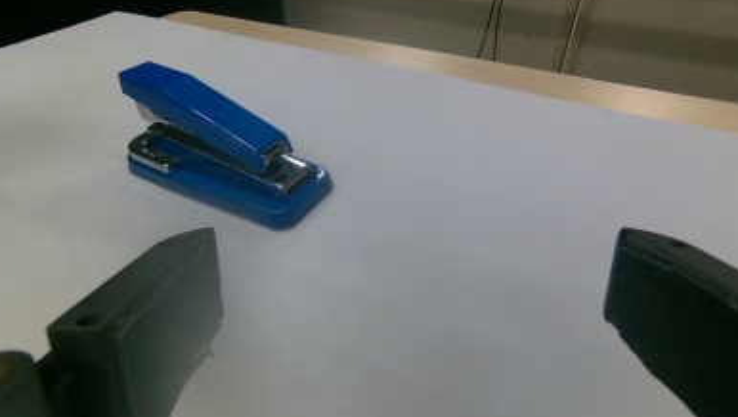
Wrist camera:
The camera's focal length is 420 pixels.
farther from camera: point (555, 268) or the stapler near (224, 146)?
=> the stapler near (224, 146)
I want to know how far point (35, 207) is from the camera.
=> It's 24.5cm away.
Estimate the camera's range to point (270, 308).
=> Somewhere near 18.3cm.
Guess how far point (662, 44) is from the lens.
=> Estimated at 117.0cm.
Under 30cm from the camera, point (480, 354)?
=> yes
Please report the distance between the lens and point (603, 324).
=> It's about 16.9cm away.
